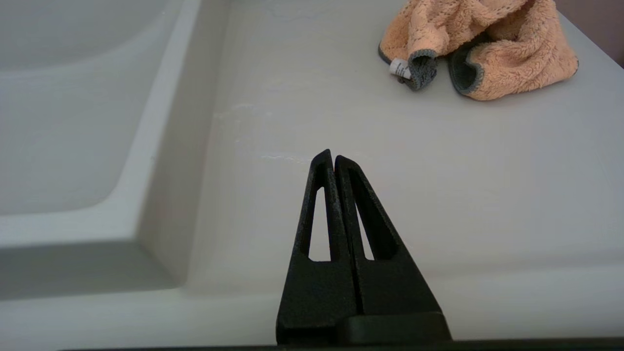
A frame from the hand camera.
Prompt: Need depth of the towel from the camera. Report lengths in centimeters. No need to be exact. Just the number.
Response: 25

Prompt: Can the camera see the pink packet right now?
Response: No.

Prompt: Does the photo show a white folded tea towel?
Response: No.

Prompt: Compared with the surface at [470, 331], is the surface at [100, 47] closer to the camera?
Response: No.

